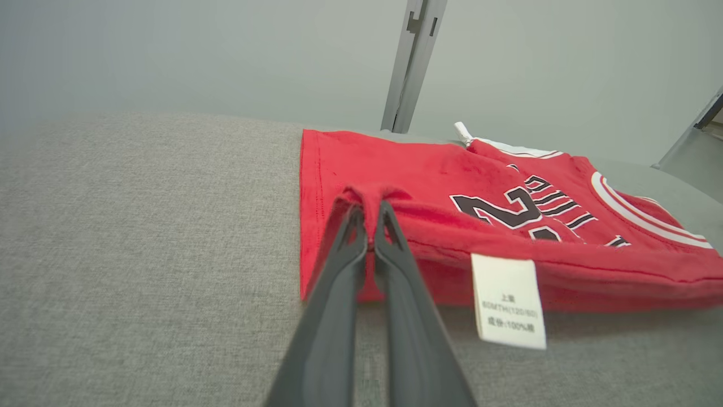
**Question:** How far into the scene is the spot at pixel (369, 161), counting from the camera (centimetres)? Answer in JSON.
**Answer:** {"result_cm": 30.1}

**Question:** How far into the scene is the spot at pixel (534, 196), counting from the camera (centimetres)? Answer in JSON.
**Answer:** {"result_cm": 29.0}

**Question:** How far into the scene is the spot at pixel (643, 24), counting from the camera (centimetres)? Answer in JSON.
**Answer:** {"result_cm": 59.4}

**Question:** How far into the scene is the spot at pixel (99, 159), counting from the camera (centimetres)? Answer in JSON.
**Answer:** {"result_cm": 23.8}

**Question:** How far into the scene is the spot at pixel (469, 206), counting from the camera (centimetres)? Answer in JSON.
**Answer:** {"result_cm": 25.4}

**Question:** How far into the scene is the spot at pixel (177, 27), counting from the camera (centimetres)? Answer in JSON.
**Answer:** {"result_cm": 48.9}

